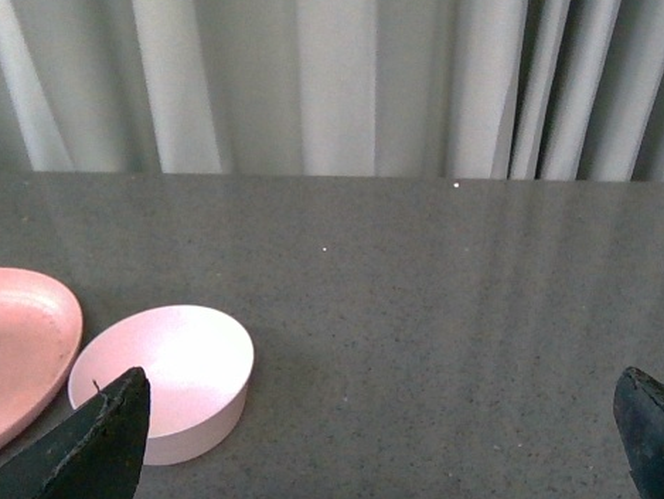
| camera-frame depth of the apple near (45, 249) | Not in this picture. |
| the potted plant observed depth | Not in view. |
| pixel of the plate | (9, 349) |
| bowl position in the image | (167, 380) |
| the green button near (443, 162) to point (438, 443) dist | Green button not visible. |
